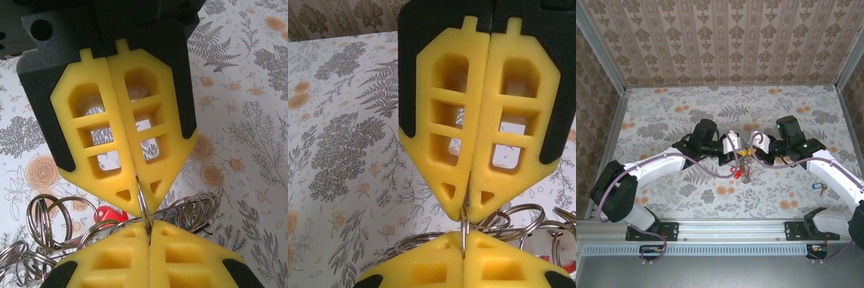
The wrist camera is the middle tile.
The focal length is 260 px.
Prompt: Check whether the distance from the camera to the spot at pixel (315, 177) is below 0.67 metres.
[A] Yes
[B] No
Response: A

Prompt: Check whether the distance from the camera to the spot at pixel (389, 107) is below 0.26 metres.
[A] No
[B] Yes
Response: A

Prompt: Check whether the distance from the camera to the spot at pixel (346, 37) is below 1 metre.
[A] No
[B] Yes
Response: B

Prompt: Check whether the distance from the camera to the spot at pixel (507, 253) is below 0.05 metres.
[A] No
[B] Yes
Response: A

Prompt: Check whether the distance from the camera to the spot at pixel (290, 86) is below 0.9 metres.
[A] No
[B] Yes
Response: B

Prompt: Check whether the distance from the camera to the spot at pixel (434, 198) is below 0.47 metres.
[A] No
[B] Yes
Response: B

